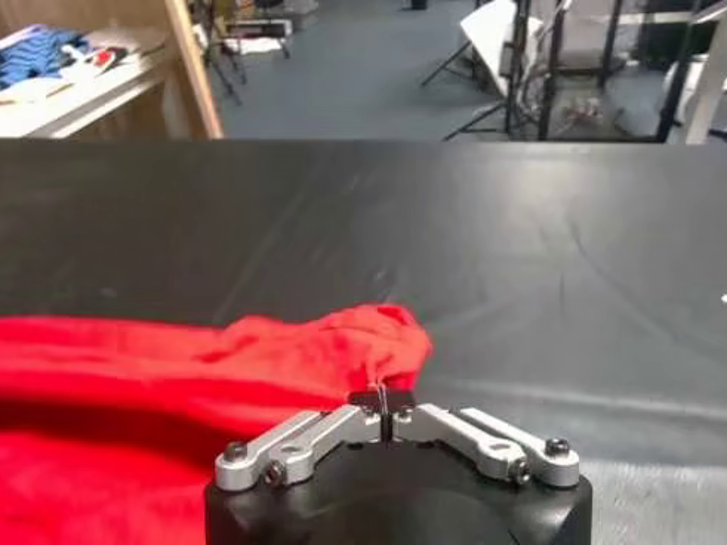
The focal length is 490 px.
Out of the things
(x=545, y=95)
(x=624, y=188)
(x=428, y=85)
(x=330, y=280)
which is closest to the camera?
(x=330, y=280)

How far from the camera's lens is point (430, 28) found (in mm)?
4358

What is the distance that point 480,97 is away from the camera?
9.486ft

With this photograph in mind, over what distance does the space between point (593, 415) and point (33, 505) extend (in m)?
0.29

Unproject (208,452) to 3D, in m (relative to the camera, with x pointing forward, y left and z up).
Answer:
(0.267, 0.086, -0.099)

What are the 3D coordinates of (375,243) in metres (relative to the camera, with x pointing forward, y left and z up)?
(0.419, -0.010, 0.024)

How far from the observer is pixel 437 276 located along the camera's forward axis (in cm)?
37.7

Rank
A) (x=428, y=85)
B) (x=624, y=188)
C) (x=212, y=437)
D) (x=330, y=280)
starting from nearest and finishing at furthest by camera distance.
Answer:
(x=212, y=437)
(x=330, y=280)
(x=624, y=188)
(x=428, y=85)

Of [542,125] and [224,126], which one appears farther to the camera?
[224,126]

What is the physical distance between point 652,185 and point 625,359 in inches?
9.10

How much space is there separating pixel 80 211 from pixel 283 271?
26.9cm

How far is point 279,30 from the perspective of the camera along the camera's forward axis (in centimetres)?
443.4

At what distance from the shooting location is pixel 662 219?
0.41 meters

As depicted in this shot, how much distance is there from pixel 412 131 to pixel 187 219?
89.19 inches

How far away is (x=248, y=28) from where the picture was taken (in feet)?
14.41

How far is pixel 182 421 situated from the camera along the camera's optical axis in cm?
26.2

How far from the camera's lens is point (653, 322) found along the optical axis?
1.053ft

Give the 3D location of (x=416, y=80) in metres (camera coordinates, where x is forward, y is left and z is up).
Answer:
(3.261, -0.353, 1.269)

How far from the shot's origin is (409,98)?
2.99 metres

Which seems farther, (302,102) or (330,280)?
(302,102)

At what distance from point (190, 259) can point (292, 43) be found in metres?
4.46

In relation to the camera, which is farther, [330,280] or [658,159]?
[658,159]

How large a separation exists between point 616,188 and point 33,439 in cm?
48.9
